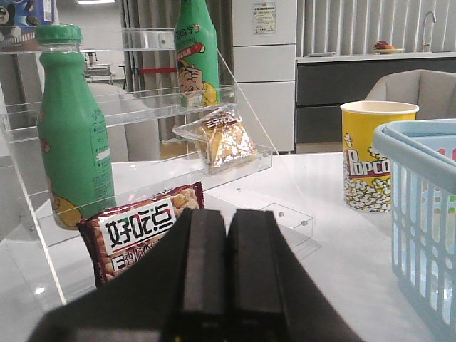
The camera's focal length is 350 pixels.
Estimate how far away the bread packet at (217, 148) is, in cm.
51.2
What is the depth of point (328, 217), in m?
0.59
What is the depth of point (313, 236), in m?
0.54
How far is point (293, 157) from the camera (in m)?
0.92
